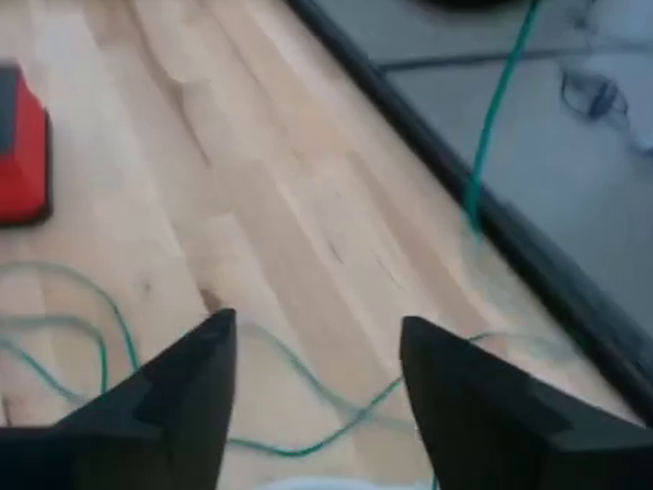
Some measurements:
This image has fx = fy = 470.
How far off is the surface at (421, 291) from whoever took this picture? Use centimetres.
Estimated at 33.2 cm.

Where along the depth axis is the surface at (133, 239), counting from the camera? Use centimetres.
Roughly 29.6 cm.

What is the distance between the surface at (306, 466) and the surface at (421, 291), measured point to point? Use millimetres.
About 145 mm, straight-line.

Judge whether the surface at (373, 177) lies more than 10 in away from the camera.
yes

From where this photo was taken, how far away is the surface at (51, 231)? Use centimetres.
It's about 28.2 cm away.

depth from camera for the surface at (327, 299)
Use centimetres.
The camera is 30.7 cm from the surface at (327, 299).

